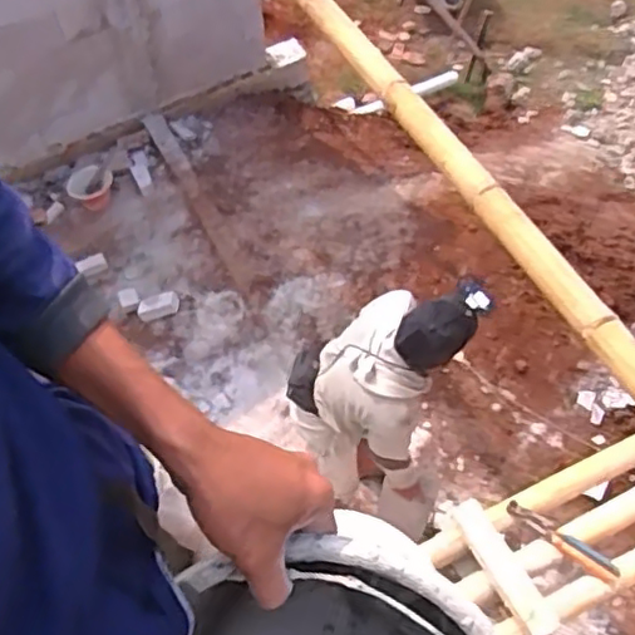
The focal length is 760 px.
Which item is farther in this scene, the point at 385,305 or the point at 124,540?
the point at 385,305

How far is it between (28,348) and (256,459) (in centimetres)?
15.3

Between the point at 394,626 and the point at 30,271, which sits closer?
the point at 30,271

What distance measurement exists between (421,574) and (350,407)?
170.3 centimetres

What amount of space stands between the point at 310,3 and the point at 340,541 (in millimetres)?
2250

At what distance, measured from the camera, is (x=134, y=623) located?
0.462 m

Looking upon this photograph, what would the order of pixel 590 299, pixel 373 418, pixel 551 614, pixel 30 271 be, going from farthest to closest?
pixel 373 418, pixel 590 299, pixel 551 614, pixel 30 271

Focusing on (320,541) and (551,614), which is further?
(551,614)

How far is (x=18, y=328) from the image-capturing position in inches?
16.83

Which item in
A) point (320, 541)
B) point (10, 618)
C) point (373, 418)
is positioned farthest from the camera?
point (373, 418)

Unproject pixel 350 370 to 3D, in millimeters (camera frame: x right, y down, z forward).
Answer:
(92, 152, 2157)

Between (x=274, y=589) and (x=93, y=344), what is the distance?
0.631 feet

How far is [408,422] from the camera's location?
7.018 feet

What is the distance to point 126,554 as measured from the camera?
49.6cm

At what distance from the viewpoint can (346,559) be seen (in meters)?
0.495

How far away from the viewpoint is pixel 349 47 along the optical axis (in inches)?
91.09

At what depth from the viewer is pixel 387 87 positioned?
218.9 centimetres

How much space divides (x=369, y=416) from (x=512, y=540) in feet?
2.501

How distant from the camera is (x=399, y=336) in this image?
2.000 meters

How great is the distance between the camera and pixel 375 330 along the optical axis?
2159 mm

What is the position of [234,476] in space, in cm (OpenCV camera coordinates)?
(-5.0, 9.6, 45.3)

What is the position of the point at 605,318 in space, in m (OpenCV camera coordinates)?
(0.649, 0.004, 1.778)

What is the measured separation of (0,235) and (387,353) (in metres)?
1.742
